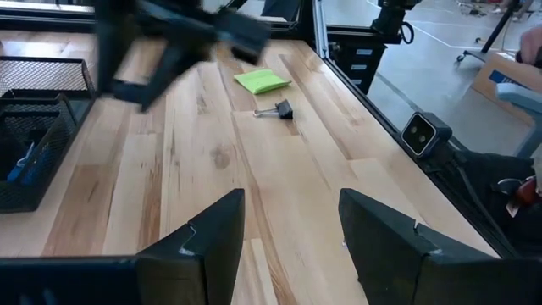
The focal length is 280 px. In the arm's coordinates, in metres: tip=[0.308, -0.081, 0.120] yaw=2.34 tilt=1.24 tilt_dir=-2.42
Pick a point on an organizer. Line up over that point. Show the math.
Organizer: at (35, 127)
Going straight down, the gripper lands: below the picture
Gap right in the picture: about -0.258 m
Gap up in the picture: about 0.175 m
Picture right, in the arm's axes = (cos(yaw), sin(yaw)) = (cos(2.34), sin(2.34)) = (-0.696, 0.718)
Picture up, in the arm's axes = (-sin(yaw), cos(yaw)) = (-0.718, -0.696)
Move = gap right * picture right + gap up * picture up = -0.258 * (-0.696, 0.718) + 0.175 * (-0.718, -0.696) = (0.054, -0.307) m
Target = tip + move = (0.308, -0.081) + (0.054, -0.307) = (0.362, -0.388) m
Length of the move = sqrt(0.054^2 + (-0.307)^2) = 0.312 m
Lined up before moving (within 0.02 m)? 0.312 >= 0.02, so no
